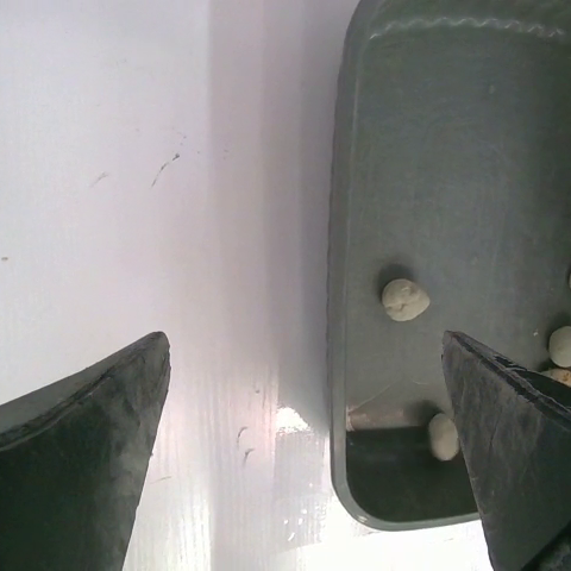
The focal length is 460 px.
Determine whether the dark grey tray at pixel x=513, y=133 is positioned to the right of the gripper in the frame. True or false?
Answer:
True
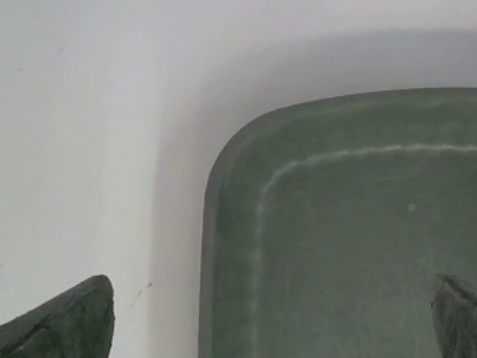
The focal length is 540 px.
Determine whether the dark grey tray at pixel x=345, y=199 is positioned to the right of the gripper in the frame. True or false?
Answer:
True
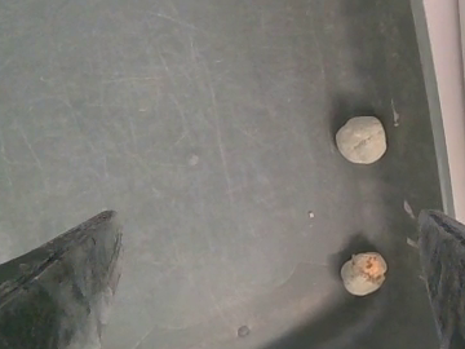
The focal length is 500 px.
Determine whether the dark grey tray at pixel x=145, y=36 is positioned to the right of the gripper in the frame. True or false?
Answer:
False
